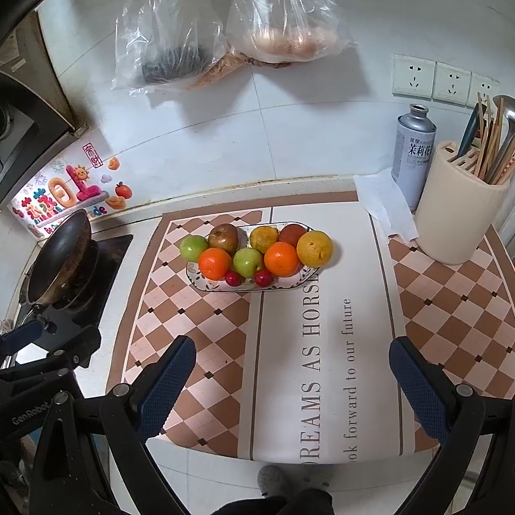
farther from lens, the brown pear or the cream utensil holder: The brown pear.
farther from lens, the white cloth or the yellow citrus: The white cloth.
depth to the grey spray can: 389 millimeters.
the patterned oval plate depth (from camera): 432 millimeters.
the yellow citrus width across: 61 millimeters.
